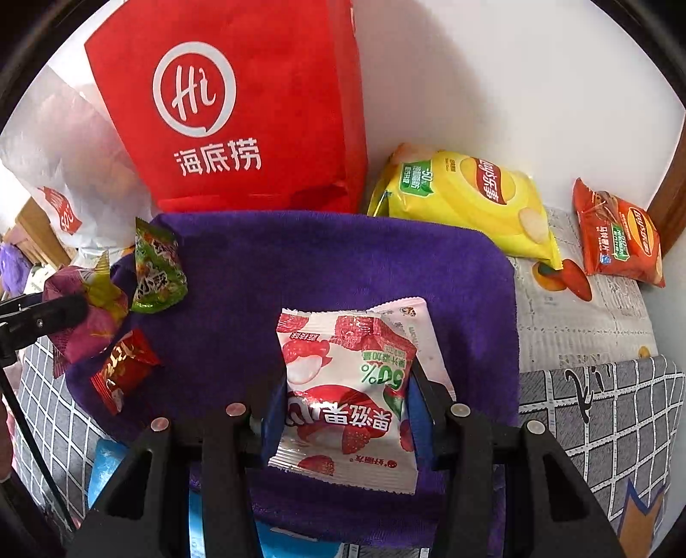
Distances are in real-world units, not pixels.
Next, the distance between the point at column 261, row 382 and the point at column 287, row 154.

approximately 152 millimetres

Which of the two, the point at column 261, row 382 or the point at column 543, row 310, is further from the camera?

the point at column 543, row 310

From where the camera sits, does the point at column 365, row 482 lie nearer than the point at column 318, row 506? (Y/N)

Y

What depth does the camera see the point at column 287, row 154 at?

approximately 167 millimetres

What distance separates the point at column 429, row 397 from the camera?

approximately 83 millimetres

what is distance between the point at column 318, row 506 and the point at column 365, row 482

approximately 58 millimetres

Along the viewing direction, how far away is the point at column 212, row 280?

approximately 212 millimetres

